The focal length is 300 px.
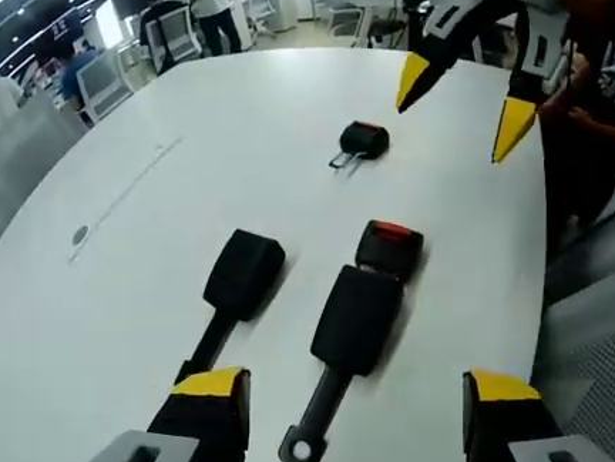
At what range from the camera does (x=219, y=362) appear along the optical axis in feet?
0.759

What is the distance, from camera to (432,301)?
0.228 metres

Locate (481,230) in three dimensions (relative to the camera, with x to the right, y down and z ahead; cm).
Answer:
(16.8, 0.0, 25.8)

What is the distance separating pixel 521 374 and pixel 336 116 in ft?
1.308

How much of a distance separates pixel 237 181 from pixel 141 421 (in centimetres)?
29.2

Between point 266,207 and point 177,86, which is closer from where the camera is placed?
point 266,207

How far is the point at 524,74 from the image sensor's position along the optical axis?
145mm

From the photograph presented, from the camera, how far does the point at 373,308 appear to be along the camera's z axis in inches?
8.14

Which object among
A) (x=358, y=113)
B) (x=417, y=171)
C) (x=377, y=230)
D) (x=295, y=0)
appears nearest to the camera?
(x=377, y=230)

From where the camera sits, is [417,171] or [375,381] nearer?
[375,381]

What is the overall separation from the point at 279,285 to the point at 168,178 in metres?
0.260

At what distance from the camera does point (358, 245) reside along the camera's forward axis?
0.277 meters

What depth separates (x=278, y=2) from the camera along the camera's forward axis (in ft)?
10.802

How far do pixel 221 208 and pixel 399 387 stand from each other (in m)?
0.264

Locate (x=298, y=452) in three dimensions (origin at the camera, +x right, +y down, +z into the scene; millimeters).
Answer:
(-13, 159, 175)

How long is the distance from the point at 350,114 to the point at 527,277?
1.065 ft

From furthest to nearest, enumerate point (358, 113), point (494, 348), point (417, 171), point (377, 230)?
point (358, 113), point (417, 171), point (377, 230), point (494, 348)

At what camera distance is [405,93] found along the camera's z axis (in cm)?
20.6

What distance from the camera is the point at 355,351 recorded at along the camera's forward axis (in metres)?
0.196

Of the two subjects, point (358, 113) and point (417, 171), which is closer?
point (417, 171)

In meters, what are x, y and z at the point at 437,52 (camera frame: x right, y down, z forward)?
(0.094, -0.137, 0.184)

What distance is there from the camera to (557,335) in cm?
17.2

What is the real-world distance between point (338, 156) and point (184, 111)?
0.382 metres
